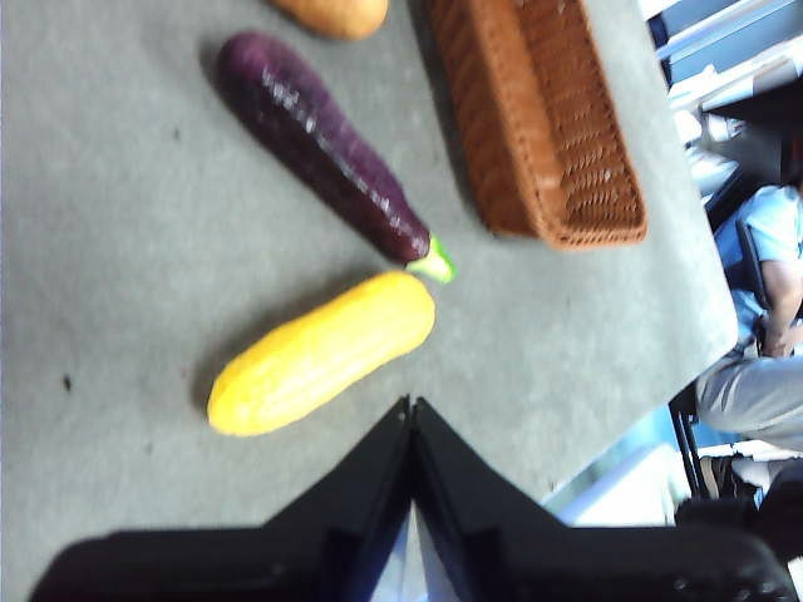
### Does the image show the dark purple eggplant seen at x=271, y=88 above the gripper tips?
Yes.

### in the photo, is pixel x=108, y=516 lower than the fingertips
Yes.

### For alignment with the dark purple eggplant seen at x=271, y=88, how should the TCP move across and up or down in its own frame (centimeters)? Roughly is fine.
6 centimeters to the left, 7 centimeters up.

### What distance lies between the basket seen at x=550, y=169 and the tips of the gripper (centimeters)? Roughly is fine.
~42 centimeters.

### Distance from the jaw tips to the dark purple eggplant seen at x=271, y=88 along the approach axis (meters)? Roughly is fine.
~0.17 meters.

